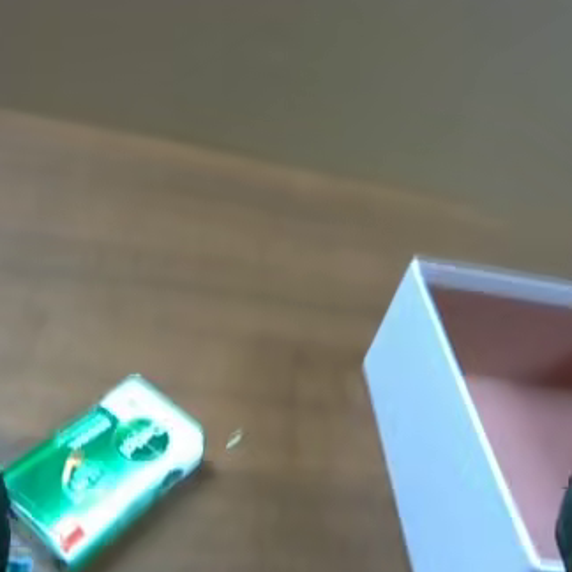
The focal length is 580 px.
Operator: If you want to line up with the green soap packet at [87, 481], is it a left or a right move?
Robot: left
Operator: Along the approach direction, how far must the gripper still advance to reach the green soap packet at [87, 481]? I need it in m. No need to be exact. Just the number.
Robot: 0.13
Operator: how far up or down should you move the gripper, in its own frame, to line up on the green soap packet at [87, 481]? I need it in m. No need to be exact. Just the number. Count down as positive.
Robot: 0.12
